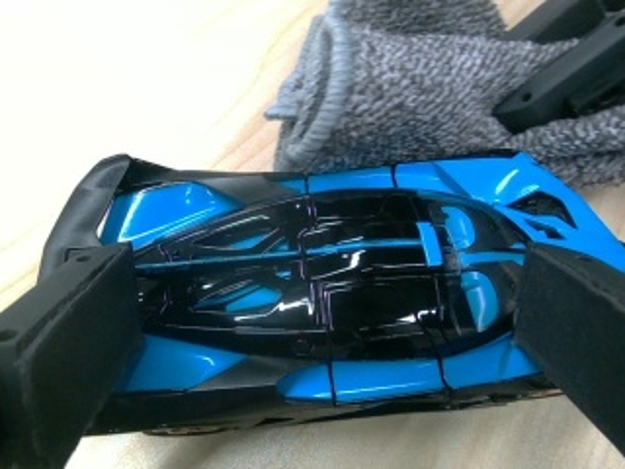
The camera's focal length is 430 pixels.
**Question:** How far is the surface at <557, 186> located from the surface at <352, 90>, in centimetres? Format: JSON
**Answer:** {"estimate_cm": 6.4}

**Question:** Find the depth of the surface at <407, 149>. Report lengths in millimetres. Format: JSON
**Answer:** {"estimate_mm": 122}

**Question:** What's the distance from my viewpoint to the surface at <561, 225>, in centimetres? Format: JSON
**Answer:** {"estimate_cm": 11.4}

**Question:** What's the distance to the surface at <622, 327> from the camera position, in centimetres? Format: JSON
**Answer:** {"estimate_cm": 6.5}

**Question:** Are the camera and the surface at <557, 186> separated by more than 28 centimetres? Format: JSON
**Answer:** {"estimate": false}

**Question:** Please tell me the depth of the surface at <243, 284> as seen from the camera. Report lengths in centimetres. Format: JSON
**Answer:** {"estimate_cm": 9.5}

